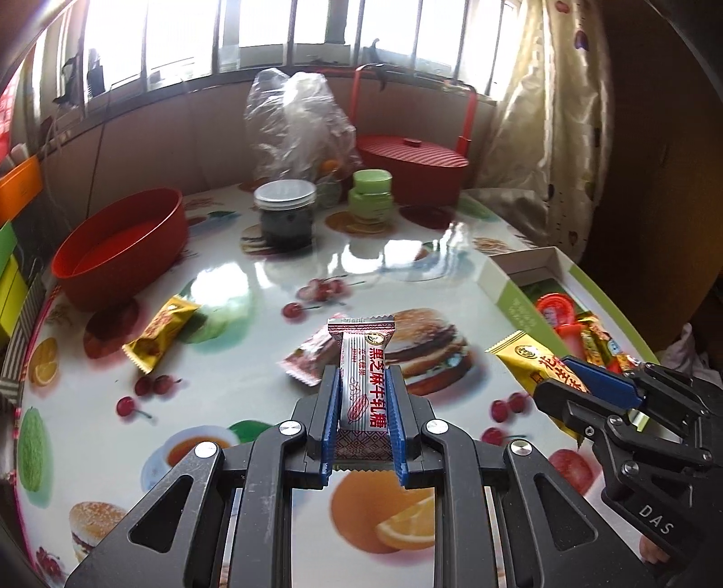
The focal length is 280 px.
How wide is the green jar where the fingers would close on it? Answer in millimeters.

Approximately 59mm

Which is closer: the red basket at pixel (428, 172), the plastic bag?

The plastic bag

